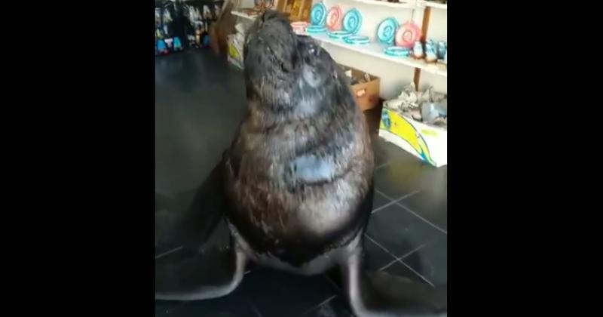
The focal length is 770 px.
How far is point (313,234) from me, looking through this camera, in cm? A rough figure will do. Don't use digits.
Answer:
Two hundred eighty-seven centimetres
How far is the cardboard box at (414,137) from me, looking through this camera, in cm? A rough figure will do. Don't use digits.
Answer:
Four hundred fifty-eight centimetres
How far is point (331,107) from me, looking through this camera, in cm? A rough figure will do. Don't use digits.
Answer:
Two hundred seventy-seven centimetres
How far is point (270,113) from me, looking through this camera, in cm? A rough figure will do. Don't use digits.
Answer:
Two hundred seventy-four centimetres
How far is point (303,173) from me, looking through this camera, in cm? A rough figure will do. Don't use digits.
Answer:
Two hundred seventy-nine centimetres
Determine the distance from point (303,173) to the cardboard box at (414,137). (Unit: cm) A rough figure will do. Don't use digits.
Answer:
One hundred ninety-two centimetres
